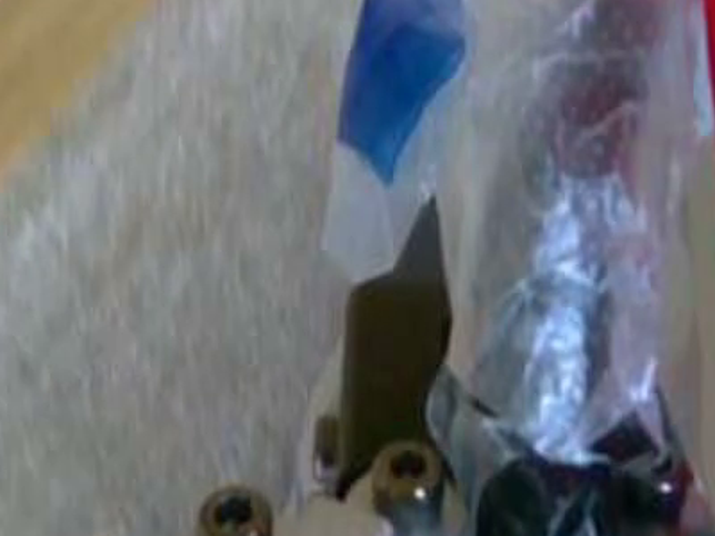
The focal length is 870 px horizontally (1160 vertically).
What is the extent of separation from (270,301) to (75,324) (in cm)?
7.9

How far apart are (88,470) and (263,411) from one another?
0.071 meters

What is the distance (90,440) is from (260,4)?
0.161m

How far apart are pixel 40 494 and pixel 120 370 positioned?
1.83 inches

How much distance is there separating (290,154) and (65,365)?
115mm

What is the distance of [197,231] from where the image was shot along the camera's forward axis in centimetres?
37.4

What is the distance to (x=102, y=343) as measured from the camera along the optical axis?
35.9cm

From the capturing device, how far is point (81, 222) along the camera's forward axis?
14.42 inches

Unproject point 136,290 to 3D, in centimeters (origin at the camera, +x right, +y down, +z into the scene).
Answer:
(-9.1, 0.7, 36.5)

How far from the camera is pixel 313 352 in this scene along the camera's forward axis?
369 millimetres

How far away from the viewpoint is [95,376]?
355 mm

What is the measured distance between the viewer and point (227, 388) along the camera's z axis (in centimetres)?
36.3

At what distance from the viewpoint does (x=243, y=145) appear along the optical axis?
1.262 ft

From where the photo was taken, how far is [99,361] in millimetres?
357

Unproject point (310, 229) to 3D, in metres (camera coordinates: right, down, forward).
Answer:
(-0.020, -0.013, 0.382)

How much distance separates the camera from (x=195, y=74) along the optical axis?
0.387m

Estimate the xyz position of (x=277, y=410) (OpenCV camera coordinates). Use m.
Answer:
(-0.033, 0.044, 0.365)
